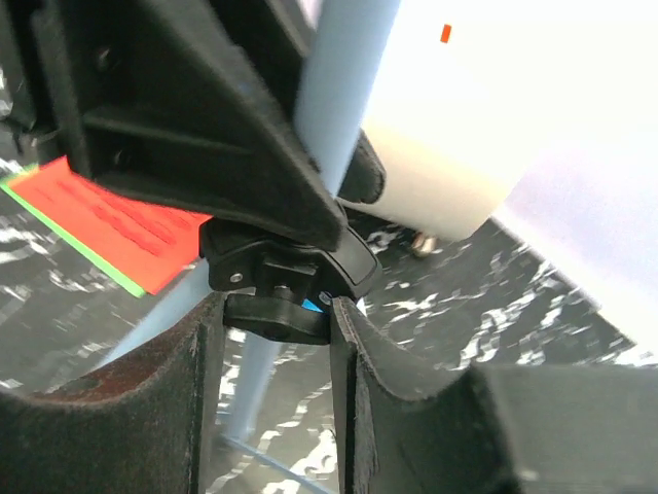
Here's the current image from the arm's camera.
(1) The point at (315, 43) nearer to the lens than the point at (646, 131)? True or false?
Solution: True
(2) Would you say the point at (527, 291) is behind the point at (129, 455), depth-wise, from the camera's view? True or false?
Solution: True
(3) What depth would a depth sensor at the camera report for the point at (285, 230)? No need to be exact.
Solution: Somewhere near 0.13m.
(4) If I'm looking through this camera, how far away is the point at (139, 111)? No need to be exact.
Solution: It's about 0.12m away.
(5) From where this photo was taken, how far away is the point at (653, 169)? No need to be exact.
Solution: Close to 0.49m.
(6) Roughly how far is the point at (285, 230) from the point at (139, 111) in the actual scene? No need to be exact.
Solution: 0.05m or so.
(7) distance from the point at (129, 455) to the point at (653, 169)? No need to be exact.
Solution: approx 0.58m
